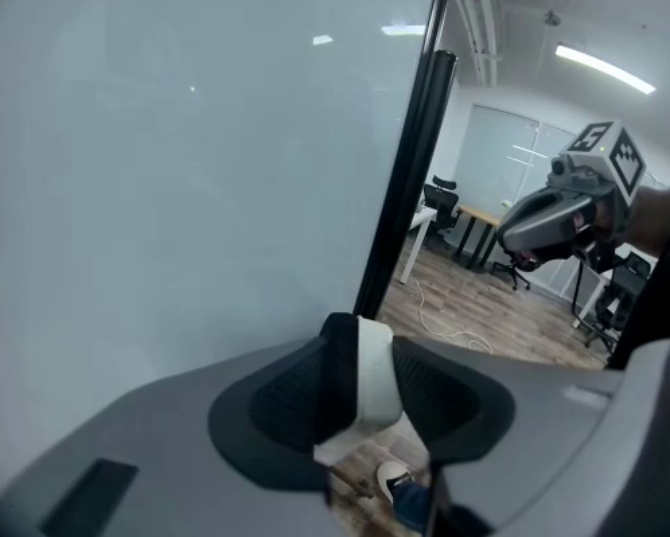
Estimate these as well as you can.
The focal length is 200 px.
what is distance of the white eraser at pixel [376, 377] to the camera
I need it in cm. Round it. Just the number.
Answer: 10
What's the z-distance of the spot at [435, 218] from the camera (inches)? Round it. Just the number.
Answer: 101
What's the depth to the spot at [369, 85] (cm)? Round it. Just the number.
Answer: 7
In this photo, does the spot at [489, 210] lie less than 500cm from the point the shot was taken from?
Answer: yes
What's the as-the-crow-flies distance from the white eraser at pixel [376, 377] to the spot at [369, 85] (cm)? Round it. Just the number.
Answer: 14
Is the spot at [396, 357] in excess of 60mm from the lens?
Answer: yes
